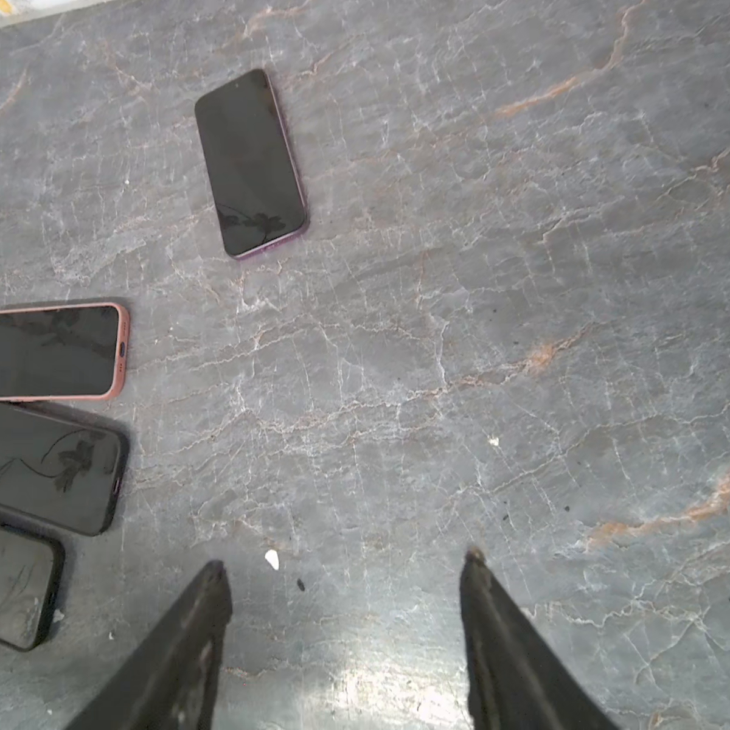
Along the image's vertical axis, the pink-cased phone near 50,351 is displaced from the purple-edged phone near 249,165 in this direction: down.
The sideways direction that takes the gripper toward the pink-cased phone near 50,351 is left.
Since the pink-cased phone near 50,351 won't move, the purple-edged phone near 249,165 must go to the left in the image to meet it.
